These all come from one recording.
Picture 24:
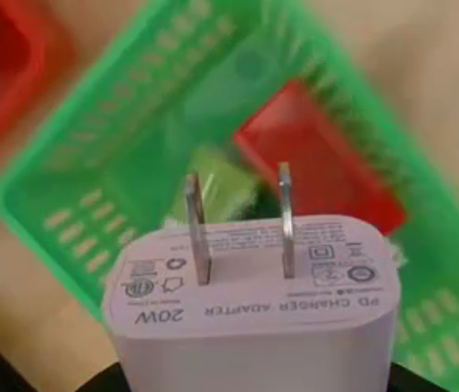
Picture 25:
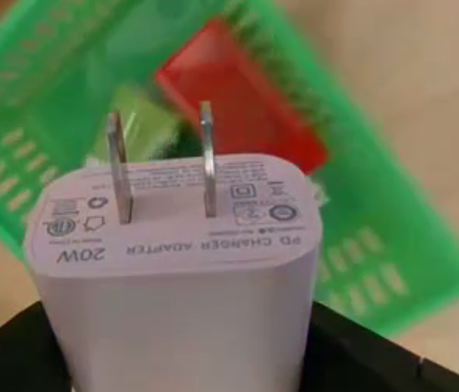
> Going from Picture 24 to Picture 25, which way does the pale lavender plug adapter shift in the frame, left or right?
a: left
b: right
a
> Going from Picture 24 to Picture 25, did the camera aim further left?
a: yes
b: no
b
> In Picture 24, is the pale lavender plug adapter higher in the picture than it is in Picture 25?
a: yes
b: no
b
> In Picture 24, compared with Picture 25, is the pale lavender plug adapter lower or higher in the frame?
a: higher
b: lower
b
